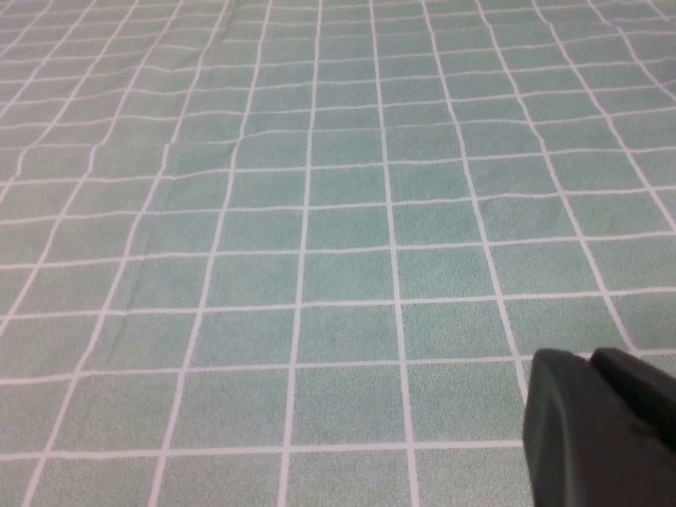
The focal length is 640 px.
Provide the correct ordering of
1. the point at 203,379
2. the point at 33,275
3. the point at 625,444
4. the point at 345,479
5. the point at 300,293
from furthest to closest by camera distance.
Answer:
the point at 33,275 > the point at 300,293 > the point at 203,379 > the point at 345,479 > the point at 625,444

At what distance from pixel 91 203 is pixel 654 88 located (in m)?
0.37

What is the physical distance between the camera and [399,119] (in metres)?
0.42

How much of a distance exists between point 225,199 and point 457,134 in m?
0.15

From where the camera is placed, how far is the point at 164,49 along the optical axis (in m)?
0.55

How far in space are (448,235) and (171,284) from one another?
144mm

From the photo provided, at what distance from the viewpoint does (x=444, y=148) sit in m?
0.40

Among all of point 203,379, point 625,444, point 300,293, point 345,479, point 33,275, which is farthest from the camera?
point 33,275

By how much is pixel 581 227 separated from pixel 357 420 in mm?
161

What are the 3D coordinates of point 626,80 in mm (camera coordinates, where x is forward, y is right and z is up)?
(441, 201, 125)

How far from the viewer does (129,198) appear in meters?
0.38

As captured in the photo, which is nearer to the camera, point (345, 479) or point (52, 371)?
point (345, 479)

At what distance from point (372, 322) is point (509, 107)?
0.699ft

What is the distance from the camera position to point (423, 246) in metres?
0.33

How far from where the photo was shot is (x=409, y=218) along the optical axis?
1.134ft

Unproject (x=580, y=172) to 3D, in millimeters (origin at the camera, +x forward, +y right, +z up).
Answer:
(364, 139, 51)

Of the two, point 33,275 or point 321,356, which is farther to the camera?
point 33,275

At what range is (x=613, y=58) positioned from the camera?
18.43 inches

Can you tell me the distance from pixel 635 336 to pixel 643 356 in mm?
12

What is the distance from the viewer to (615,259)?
30.8 centimetres

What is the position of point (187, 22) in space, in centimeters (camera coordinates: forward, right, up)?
(59.1, -13.5, 22.1)

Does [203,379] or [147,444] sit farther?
[203,379]

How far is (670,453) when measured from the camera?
0.08 metres
